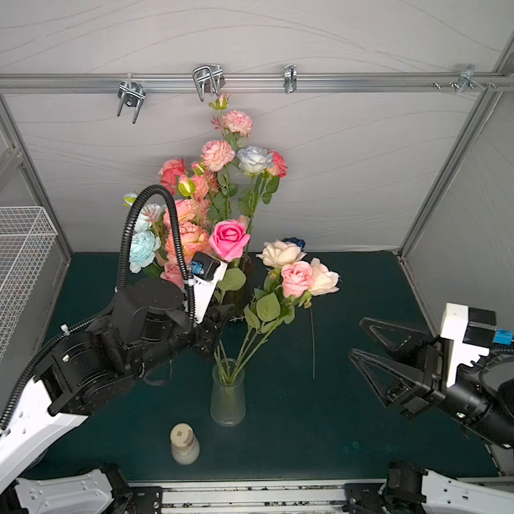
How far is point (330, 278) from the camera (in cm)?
61.0
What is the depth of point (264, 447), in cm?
83.5
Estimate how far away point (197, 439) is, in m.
0.82
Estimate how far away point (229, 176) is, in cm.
83.3
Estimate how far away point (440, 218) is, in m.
1.11
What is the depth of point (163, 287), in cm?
41.6
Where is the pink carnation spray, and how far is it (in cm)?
(204, 182), 80.2 cm
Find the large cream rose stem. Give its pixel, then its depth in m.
(324, 281), 0.616 m
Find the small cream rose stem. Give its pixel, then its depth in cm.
(275, 254), 65.2 cm
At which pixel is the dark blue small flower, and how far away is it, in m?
(292, 239), 1.229 m
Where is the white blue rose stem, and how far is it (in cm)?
(252, 160), 77.3 cm
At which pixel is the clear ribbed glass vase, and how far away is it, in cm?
(227, 408), 88.0 cm
